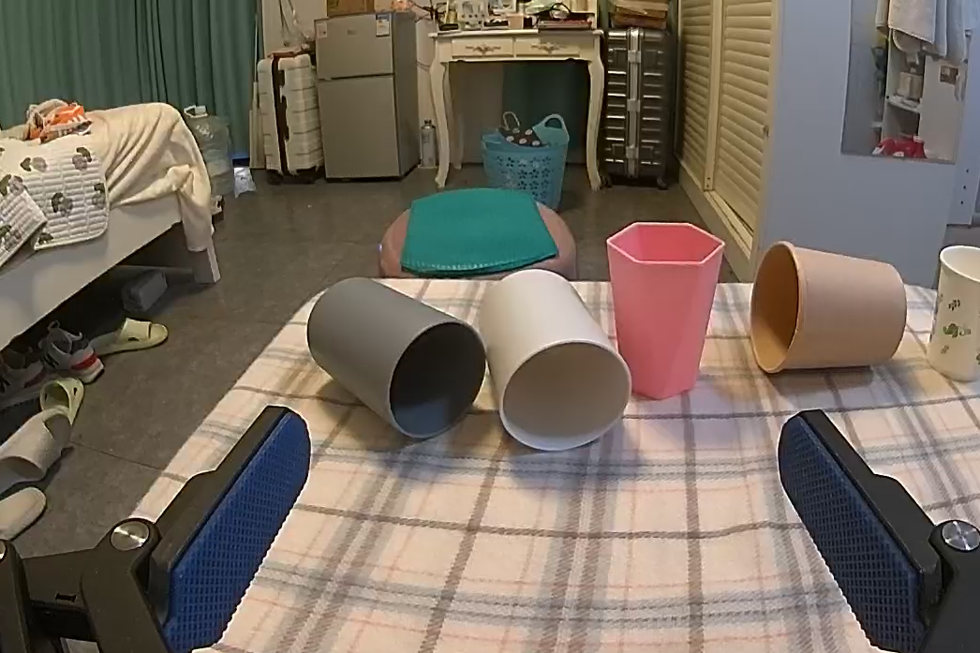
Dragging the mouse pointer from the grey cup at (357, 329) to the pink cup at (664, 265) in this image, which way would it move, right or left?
right
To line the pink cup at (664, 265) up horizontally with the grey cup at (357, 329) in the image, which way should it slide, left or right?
left
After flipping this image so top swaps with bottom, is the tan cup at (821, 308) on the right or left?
right
